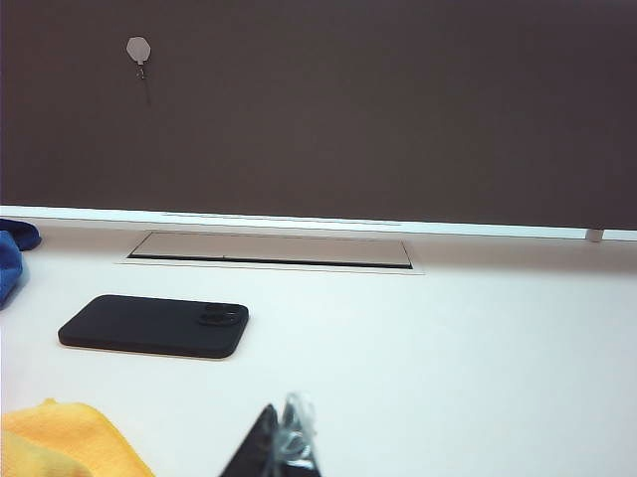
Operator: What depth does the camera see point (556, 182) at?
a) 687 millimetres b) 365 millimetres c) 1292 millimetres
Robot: a) 687 millimetres
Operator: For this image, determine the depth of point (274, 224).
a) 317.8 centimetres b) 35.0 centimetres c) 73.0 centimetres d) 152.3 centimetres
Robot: c) 73.0 centimetres
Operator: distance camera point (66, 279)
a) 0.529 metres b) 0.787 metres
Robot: a) 0.529 metres
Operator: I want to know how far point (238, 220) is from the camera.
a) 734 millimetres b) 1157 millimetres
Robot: a) 734 millimetres
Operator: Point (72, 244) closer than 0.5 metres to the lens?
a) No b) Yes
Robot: a) No
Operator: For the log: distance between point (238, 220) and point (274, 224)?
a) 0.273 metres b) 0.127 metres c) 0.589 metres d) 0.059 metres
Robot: d) 0.059 metres
